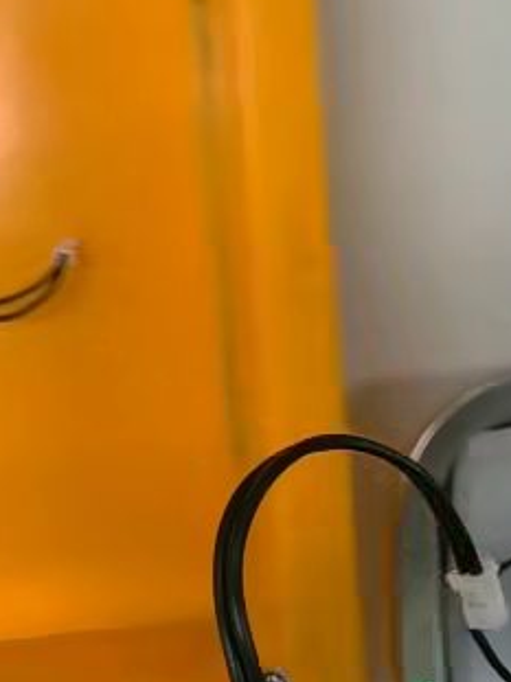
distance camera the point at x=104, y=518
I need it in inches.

Approximately 9.7 inches.

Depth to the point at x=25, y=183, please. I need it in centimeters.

22.9 centimeters.

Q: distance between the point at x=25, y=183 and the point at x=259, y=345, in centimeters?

9.1 centimeters or so.

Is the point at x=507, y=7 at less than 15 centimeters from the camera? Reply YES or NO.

NO

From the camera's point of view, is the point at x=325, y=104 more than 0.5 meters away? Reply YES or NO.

NO

